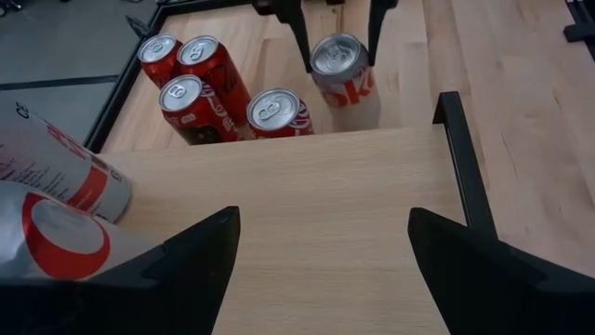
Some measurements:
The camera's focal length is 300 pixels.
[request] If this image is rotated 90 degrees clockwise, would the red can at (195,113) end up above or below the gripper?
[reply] above
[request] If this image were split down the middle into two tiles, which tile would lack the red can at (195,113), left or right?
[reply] right
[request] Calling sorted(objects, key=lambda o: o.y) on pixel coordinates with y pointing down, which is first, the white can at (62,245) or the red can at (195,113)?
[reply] the red can
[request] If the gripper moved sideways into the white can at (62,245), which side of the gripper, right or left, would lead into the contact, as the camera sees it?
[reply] left
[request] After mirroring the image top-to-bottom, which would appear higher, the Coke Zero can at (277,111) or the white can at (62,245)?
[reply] the white can
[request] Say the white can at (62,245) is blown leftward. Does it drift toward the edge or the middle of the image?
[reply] the edge
